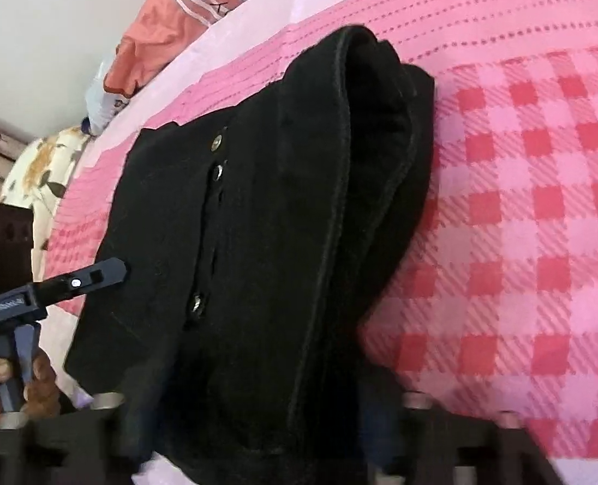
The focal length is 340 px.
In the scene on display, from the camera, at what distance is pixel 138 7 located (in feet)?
1.580

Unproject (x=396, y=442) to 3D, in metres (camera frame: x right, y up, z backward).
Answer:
(0.024, -0.047, -0.067)

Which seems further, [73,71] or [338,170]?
[73,71]

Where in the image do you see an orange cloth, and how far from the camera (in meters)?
(151, 32), 0.431 meters

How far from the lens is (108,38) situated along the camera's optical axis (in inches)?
21.15

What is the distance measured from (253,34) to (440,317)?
322 millimetres

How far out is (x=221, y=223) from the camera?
0.439ft

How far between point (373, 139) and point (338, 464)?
0.357 feet

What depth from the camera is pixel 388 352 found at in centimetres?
11.4

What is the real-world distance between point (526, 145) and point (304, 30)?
0.683 feet

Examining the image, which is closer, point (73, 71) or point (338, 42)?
point (338, 42)

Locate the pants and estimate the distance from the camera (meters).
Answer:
[287, 234], 0.102 meters

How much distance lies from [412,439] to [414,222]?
0.240ft

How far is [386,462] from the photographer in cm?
6.6

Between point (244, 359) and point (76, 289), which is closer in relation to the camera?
point (244, 359)

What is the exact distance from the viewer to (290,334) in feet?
0.299

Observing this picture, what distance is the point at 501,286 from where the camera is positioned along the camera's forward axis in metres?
0.097

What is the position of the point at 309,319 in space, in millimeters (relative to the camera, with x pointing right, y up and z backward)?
(3, -21, -89)

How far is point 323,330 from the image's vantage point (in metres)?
0.091
